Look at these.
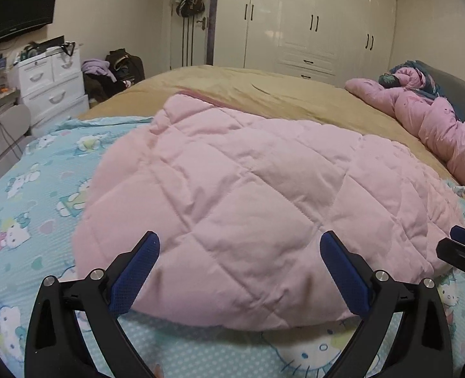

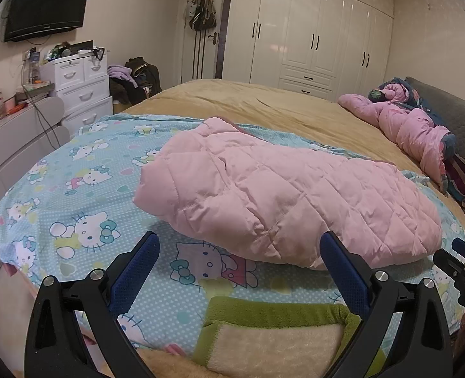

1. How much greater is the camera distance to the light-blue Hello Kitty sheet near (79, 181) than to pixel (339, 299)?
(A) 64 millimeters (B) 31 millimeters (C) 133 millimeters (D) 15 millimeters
C
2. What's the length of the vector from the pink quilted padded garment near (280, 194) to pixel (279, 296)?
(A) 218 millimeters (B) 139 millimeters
B
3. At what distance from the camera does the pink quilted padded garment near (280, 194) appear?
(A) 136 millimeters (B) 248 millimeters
B
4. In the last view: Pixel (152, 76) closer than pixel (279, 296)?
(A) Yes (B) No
B
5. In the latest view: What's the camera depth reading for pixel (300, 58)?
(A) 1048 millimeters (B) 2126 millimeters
B
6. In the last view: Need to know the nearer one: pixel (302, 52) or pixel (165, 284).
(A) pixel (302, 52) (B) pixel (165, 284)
B
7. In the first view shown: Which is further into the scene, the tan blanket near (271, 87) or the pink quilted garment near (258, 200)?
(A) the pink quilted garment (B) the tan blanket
B
